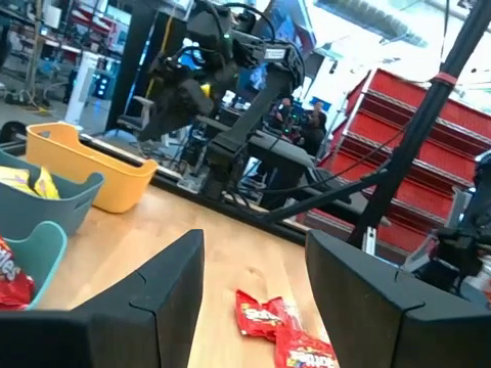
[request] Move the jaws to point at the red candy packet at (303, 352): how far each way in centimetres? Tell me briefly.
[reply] Jog 7.9 cm to the right and 25.5 cm down.
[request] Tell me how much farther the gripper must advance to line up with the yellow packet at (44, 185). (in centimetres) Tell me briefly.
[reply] 28.6 cm along the approach axis.
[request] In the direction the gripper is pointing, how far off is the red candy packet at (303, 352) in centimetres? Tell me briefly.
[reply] Roughly 19.9 cm ahead of the tips.
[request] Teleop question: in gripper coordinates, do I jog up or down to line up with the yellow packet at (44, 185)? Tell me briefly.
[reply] Move the gripper down.
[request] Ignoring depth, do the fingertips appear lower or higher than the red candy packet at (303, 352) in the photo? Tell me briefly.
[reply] In the photo, the fingertips appear higher than the red candy packet at (303, 352).
